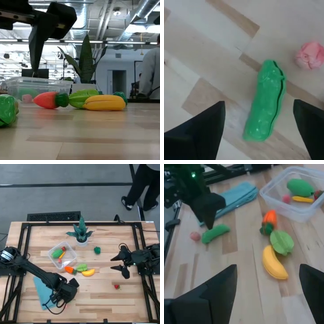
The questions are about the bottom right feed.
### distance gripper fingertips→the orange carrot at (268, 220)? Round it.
12 inches

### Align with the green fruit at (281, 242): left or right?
right

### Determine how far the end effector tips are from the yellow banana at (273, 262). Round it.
9 inches

